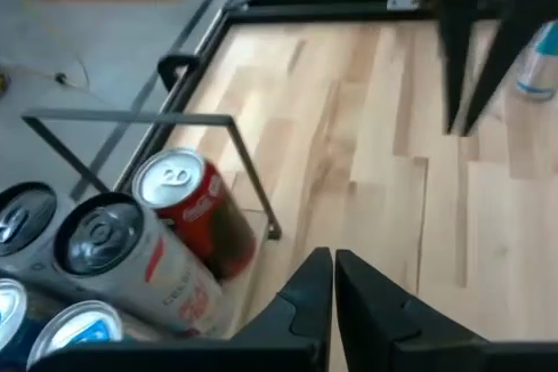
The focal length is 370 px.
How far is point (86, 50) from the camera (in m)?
2.355
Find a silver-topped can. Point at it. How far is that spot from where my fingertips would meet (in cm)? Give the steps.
Where the fingertips would meet: at (333, 264), depth ≈ 11.0 cm
Silver-topped can: at (19, 218), depth ≈ 22.1 cm
Ahead = object depth − fingertip depth = 22.1 − 11.0 = 11.1 cm
Right of the fingertips ≈ -17.9 cm
Down from the fingertips ≈ -0.8 cm
Distance = √(ahead² + right² + down²) = √(11.1² + (-17.9)² + (-0.8)²) = 21.1 cm
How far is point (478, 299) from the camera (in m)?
0.341
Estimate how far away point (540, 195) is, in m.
0.387
